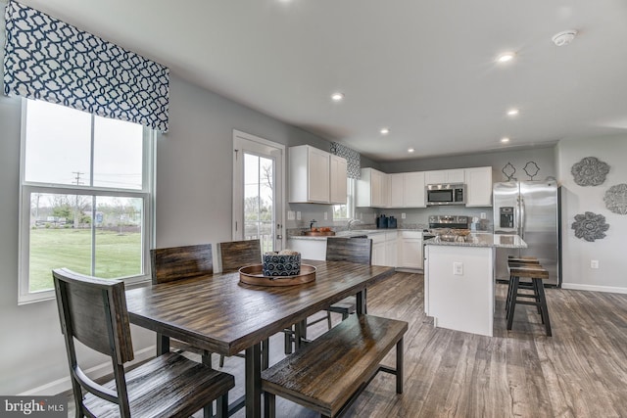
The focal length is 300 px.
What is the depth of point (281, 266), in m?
1.758
